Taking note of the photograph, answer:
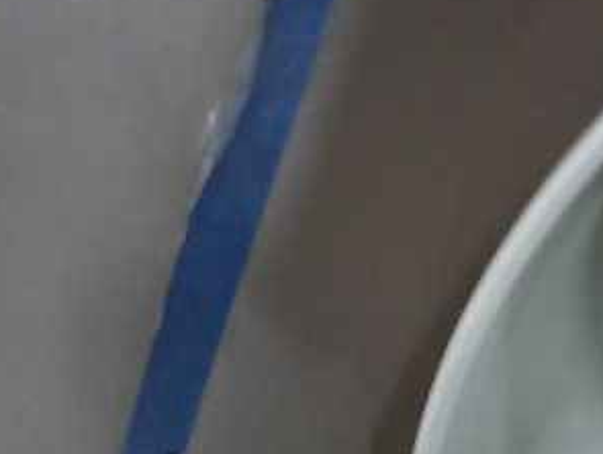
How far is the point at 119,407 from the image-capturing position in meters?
0.15

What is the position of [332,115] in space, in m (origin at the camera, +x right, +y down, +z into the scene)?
(0.004, -0.015, 0.134)

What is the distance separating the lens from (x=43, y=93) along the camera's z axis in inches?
5.19

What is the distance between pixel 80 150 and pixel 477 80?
0.181 feet

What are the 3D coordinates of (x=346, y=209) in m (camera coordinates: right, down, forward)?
(0.007, -0.002, 0.140)

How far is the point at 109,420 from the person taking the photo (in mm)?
156

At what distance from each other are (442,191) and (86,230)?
52mm

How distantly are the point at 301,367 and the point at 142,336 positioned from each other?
0.083ft

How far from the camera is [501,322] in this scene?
13.9 cm

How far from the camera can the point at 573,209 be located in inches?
5.31

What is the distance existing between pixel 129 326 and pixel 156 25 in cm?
4.6

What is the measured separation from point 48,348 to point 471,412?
0.07 meters

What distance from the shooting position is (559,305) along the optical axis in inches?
5.52

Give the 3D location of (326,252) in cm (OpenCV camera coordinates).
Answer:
(0.4, 0.4, 14.3)

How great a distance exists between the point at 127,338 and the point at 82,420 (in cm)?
1.8

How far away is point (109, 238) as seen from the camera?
0.14 meters

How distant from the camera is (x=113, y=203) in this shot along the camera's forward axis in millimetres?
139

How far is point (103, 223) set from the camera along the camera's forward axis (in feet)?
0.46
